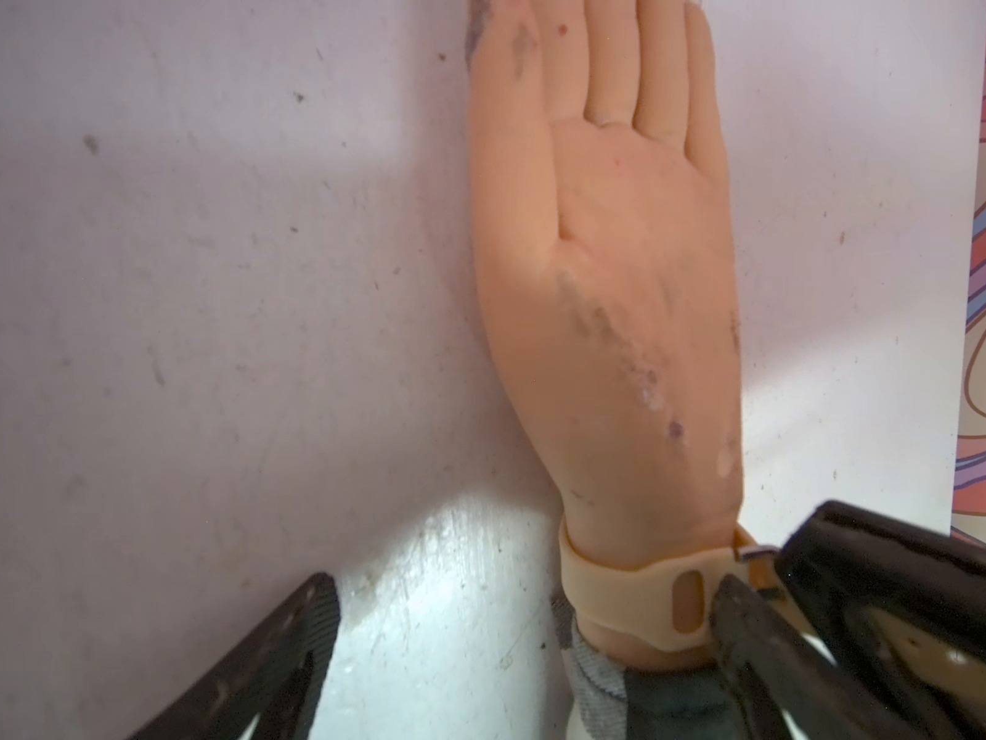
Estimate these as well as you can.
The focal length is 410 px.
**Determine if the plaid sleeve @ (628, 705) is positioned left of the end effector. Write 1 for yes and 0 for no.**
0

**Determine if the cream strap @ (624, 599) is positioned left of the end effector. Write 1 for yes and 0 for no.**
0

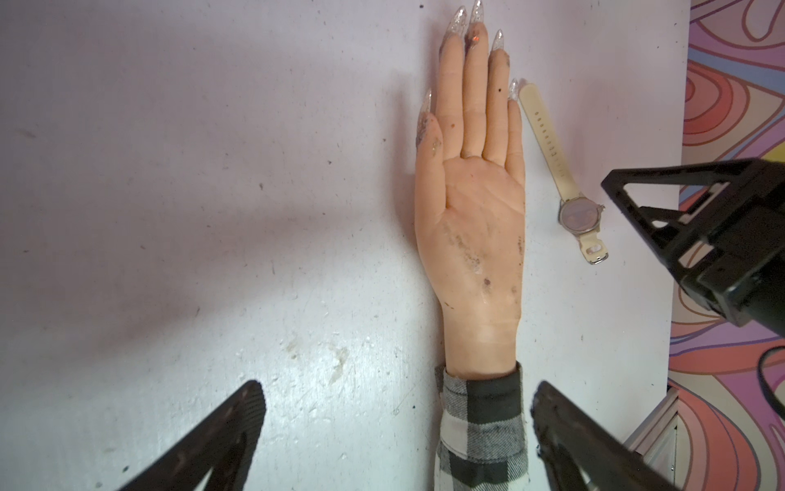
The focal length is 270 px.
**Determine if the plaid sleeve @ (481, 452) is positioned left of the end effector. Write 1 for yes and 0 for no.**
0

**Determine if the strap @ (530, 97) is positioned left of the end effector. Write 1 for yes and 0 for no.**
0

